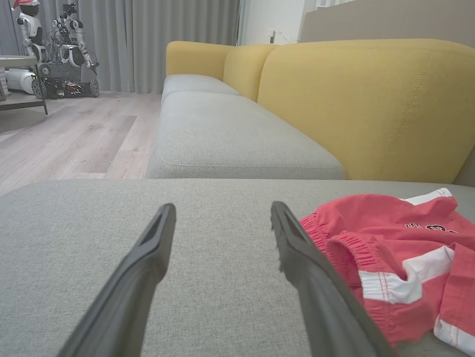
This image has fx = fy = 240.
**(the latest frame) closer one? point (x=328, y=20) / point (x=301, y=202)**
point (x=301, y=202)

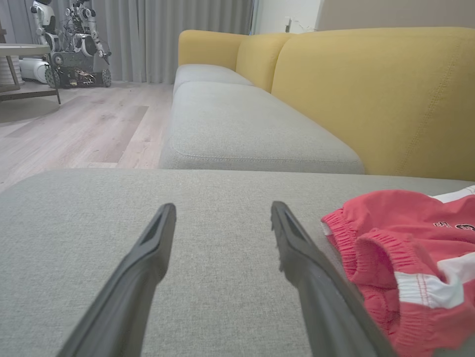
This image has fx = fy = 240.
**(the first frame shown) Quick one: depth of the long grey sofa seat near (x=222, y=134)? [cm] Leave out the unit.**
73.3

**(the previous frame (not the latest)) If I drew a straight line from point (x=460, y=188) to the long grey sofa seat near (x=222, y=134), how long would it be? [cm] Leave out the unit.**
61.6

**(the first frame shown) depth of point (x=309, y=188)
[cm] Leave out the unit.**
45.5

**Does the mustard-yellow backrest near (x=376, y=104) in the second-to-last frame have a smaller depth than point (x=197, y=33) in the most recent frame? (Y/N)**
Y.

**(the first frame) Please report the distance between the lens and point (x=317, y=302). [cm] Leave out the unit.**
6.7

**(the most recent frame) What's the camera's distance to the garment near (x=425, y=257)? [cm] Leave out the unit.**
17.7

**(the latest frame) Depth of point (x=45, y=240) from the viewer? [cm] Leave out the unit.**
24.2

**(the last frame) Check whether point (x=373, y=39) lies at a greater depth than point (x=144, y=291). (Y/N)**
Y.

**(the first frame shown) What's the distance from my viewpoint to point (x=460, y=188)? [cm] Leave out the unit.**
59.0

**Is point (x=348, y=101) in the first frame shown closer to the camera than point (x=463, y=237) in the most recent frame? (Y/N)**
N.

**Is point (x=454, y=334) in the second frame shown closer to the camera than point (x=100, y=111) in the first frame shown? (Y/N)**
Y.

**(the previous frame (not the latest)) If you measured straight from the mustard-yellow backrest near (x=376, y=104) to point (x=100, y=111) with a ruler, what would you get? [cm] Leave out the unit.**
233.0

